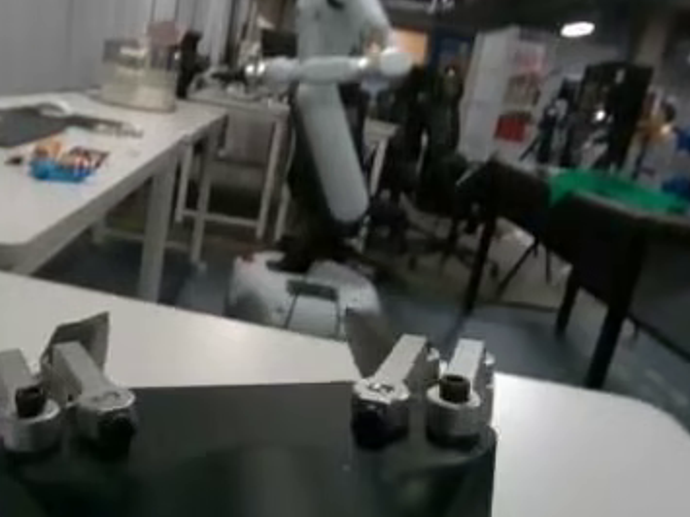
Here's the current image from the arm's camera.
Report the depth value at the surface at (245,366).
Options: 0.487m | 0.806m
0.487m
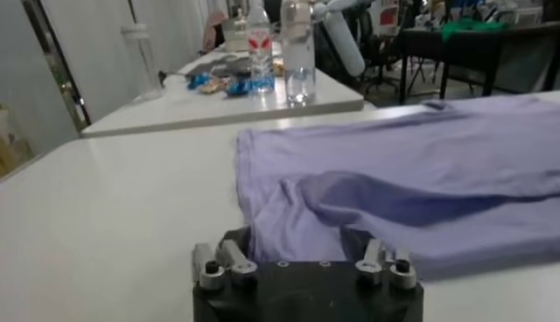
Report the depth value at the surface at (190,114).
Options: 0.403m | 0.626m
0.626m
